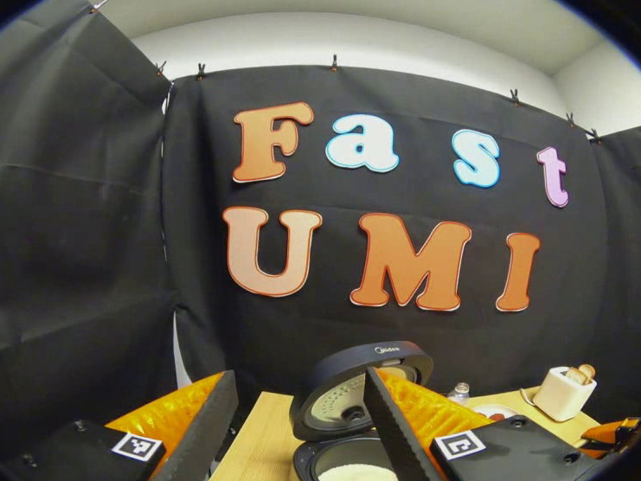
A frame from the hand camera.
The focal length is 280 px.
How far are pixel (245, 136) and pixel (515, 291) from each other?
A: 74.8 cm
B: 113.6 cm
B
Depth reading at pixel (443, 97)?
A: 149.0 cm
B: 84.9 cm
C: 261.5 cm
D: 459.0 cm
B
Pixel (443, 97) from pixel (488, 135), distance?
A: 63.1 cm
B: 23.2 cm
C: 14.0 cm
D: 38.2 cm
B
What's the distance between pixel (421, 420) and pixel (280, 277)?
A: 79.5 cm
B: 123.9 cm
A
So how far away from us is pixel (421, 420) in this picture?
A: 8.5 cm
B: 4.4 cm
A
From the viewpoint of this shot, is pixel (381, 77) under 200 cm away?
A: No
B: Yes
B
How far does the camera sit from pixel (280, 277)?
A: 41.2 cm
B: 19.7 cm
C: 86.1 cm
C
I want to know how far pixel (515, 291) is from the camera.
A: 36.4 cm
B: 78.6 cm
B
